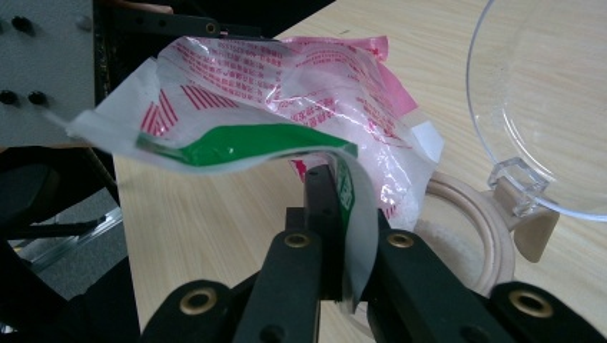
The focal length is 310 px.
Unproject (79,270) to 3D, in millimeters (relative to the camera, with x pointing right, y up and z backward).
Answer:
(-844, -378, -1165)

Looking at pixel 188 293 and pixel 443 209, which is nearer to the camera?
pixel 188 293

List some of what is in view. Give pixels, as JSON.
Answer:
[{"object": "green strip", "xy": [236, 143]}]

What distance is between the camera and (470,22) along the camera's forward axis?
1.249 feet

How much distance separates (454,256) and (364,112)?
74mm

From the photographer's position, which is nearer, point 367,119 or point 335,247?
point 335,247

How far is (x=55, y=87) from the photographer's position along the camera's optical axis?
9.6 centimetres

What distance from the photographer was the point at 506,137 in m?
0.13

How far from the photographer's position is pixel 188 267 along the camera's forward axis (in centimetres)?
27.3

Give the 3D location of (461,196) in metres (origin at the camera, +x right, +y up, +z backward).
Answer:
(0.072, -0.011, -0.140)

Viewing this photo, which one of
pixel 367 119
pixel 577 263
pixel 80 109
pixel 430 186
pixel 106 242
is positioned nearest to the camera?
pixel 80 109

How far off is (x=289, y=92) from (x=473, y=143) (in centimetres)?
19.0

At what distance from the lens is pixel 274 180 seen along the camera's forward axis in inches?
12.27

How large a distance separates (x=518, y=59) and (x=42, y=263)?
1.64 meters

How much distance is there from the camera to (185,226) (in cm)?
30.7

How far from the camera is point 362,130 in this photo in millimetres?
122

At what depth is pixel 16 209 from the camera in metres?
0.33

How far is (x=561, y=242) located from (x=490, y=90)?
137 mm
